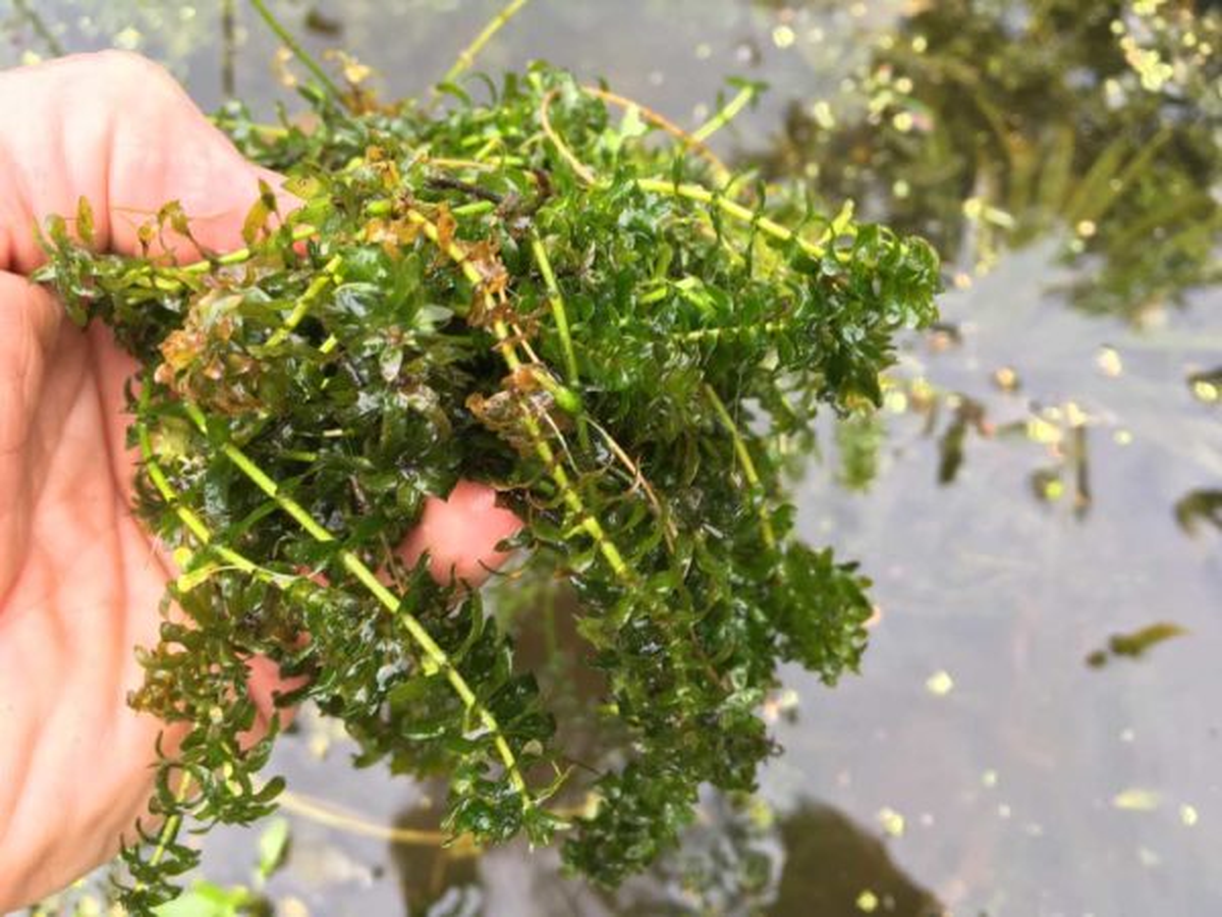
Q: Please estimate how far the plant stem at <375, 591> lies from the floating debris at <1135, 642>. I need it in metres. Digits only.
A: 0.266
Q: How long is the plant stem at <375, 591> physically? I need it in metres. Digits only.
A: 0.083
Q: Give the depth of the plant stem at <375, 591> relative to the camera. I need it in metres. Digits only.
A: 0.266
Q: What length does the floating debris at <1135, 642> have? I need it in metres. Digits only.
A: 0.027
